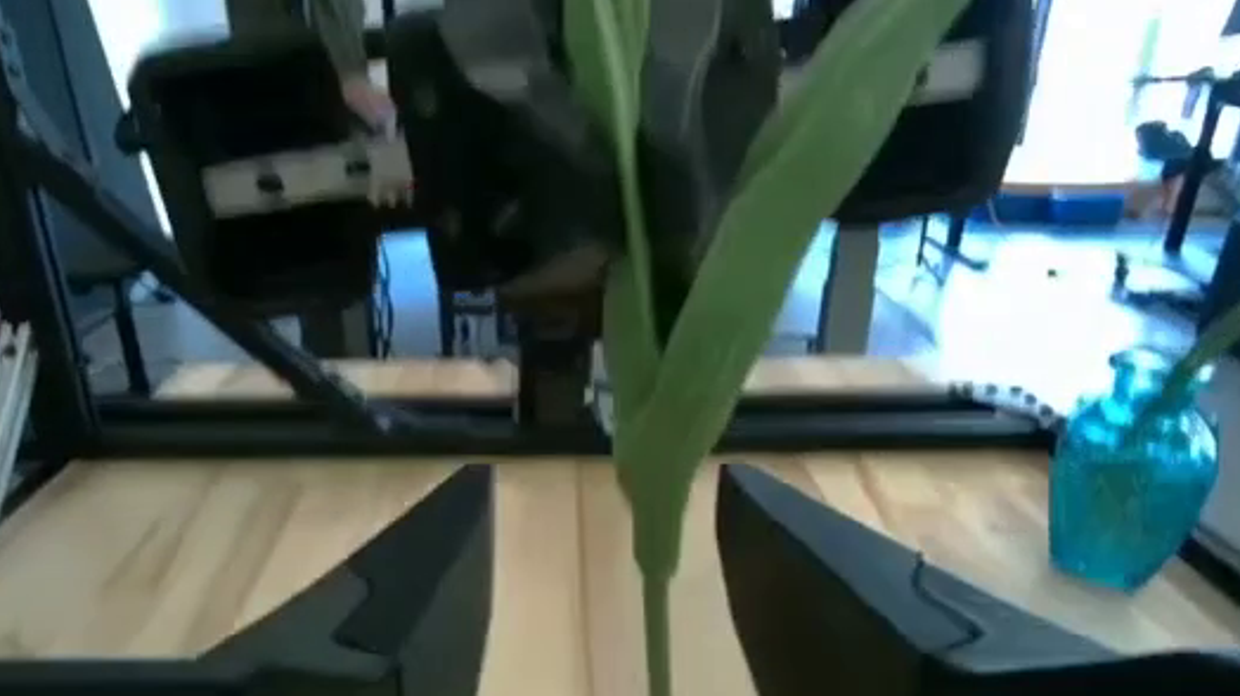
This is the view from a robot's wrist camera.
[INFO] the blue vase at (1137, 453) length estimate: 12.3 cm
